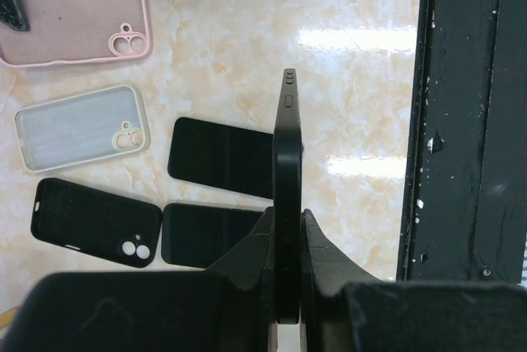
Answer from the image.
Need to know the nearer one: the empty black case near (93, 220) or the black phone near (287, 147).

The black phone is nearer the lens.

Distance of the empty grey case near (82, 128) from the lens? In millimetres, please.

I'd say 362 mm.

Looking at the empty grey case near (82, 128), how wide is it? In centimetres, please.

Close to 7.7 cm.

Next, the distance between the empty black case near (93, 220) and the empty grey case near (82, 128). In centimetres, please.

That's roughly 10.7 cm.

